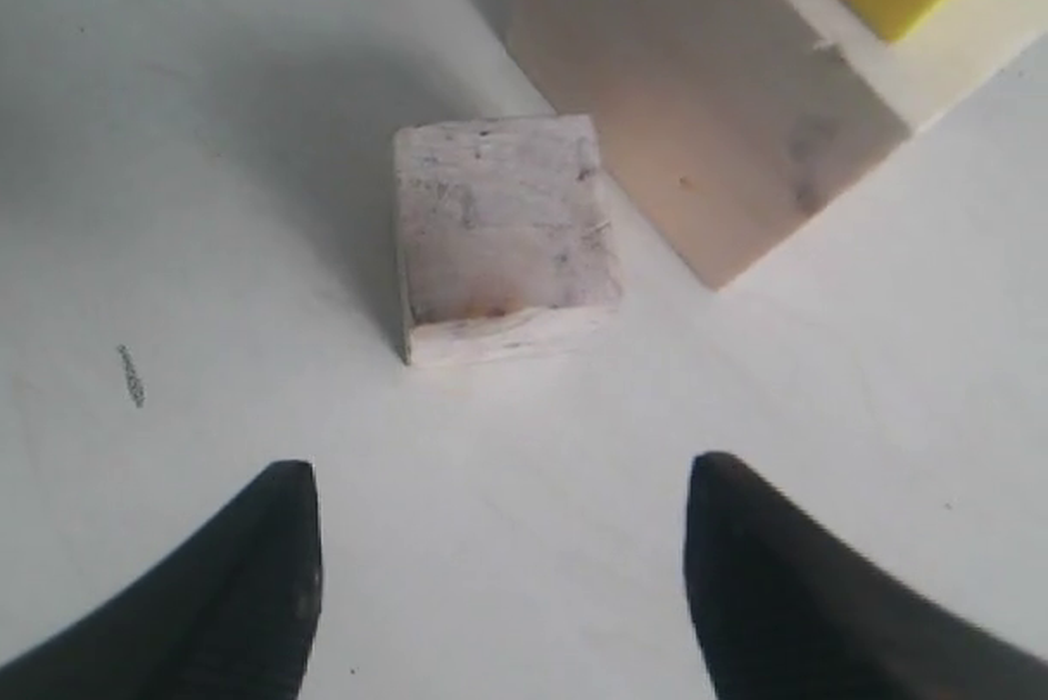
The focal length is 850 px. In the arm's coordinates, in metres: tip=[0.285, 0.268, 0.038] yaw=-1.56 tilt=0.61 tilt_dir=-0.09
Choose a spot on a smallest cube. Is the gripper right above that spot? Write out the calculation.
Smallest cube: at (505, 239)
Where the gripper would land: (473, 513)
Offset right in the image ≈ 0.003 m
Offset up in the image ≈ 0.049 m
Image right, in the arm's axes = (cos(yaw), sin(yaw)) = (cos(-1.56), sin(-1.56)) = (0.011, -1.000)
Image up, in the arm's axes = (-sin(yaw), cos(yaw)) = (1.000, 0.011)
Move = offset right × image right + offset up × image up = 0.003 × (0.011, -1.000) + 0.049 × (1.000, 0.011) = (0.049, -0.002) m
Target = tip + move = (0.285, 0.268) + (0.049, -0.002) = (0.334, 0.266) m
Distance to move = √(0.049² + (-0.002)²) = 0.049 m
Lined up (within 0.02 m)? 0.049 ≥ 0.02, so no
